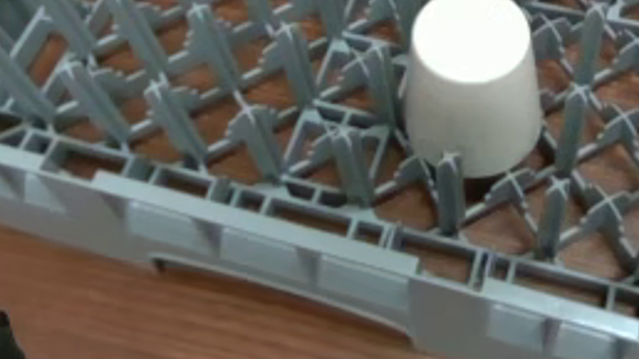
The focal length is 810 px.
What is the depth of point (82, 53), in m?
0.517
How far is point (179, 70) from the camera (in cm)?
51.6
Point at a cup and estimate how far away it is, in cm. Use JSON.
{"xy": [474, 115], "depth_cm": 39.5}
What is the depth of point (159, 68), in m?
0.508
